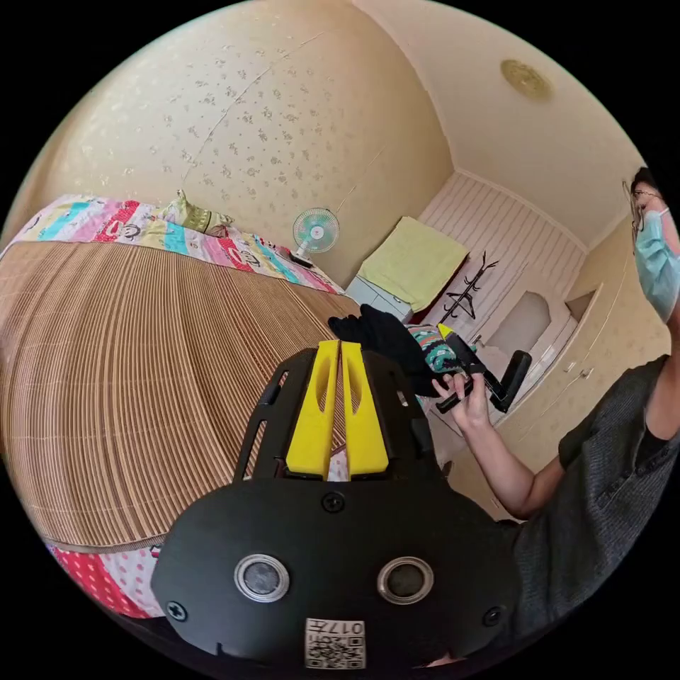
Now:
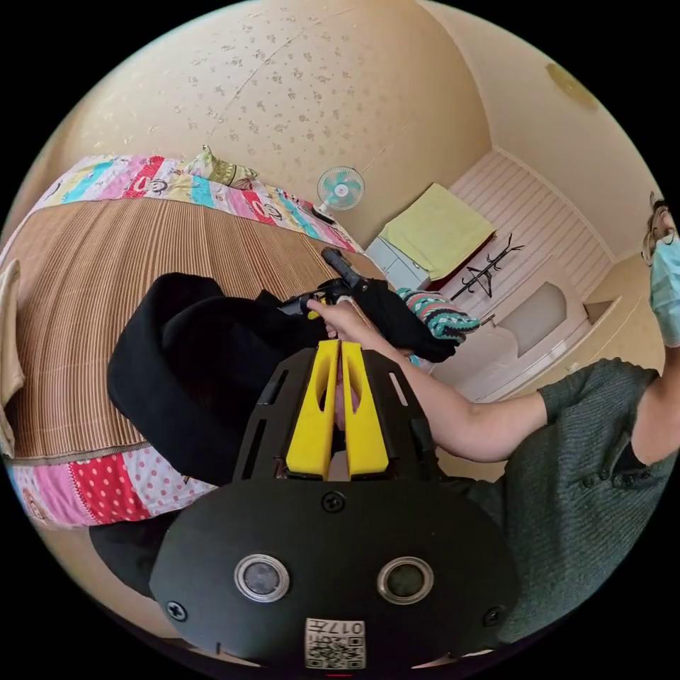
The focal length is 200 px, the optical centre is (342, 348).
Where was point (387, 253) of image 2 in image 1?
[367, 292]
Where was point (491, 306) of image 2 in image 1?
[476, 327]
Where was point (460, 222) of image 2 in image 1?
[433, 251]
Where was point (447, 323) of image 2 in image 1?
[445, 355]
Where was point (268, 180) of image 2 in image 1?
[244, 227]
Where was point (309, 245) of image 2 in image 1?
[289, 290]
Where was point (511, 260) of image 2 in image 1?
[488, 277]
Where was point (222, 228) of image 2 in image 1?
[197, 277]
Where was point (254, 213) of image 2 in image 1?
[231, 260]
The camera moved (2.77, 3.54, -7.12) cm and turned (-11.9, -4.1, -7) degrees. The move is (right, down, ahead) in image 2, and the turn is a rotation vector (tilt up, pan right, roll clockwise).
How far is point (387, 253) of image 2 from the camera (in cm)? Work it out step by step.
In image 1: (367, 292)
Lens distortion: small
With the camera's turn undone = (367, 292) rotated by (11.9, 4.1, 7) degrees = (395, 248)
Parallax in x = 395 - 387 = 8 px, too small to triangulate
Depth ≈ 219.0 cm
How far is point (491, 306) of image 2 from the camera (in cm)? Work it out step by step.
In image 1: (476, 327)
Lens distortion: too large to triangulate
Depth ≈ 189.0 cm
